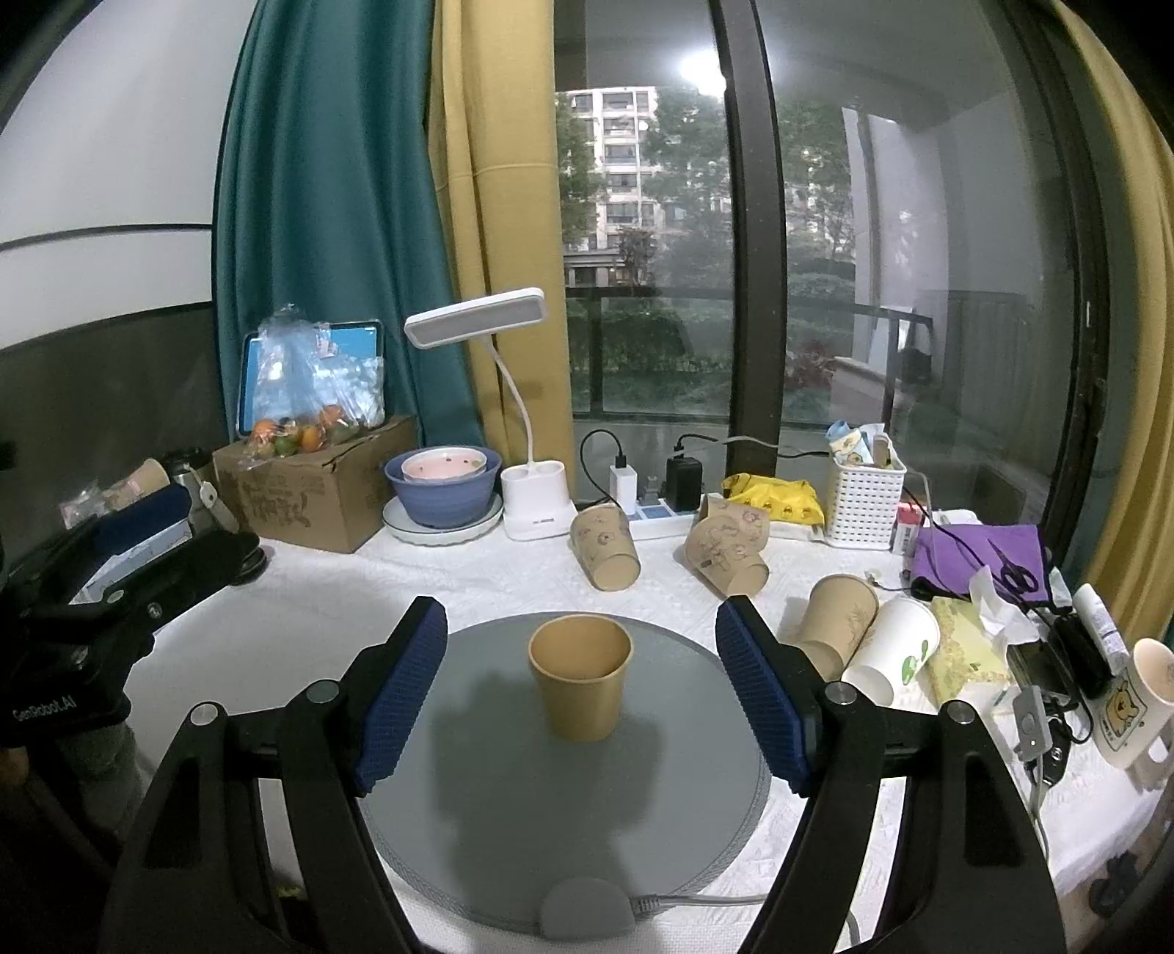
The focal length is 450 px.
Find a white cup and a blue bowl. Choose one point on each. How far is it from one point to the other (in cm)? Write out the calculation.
White cup: pixel (892, 654), depth ~ 27.7 cm
Blue bowl: pixel (442, 489), depth ~ 56.1 cm
Difference in the image plane ~ 44.3 cm
Depth difference = 56.1 - 27.7 = 28.4 cm
Total distance = sqrt(difference in the image plane**2 + depth difference**2) = sqrt(44.3**2 + 28.4**2) = 52.6 cm
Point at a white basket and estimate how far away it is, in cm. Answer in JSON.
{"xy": [866, 492], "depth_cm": 50.5}
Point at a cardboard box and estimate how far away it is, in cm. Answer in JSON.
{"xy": [316, 492], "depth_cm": 51.3}
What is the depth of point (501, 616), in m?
0.449
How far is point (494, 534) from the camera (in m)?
0.618
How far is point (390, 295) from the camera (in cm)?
62.9
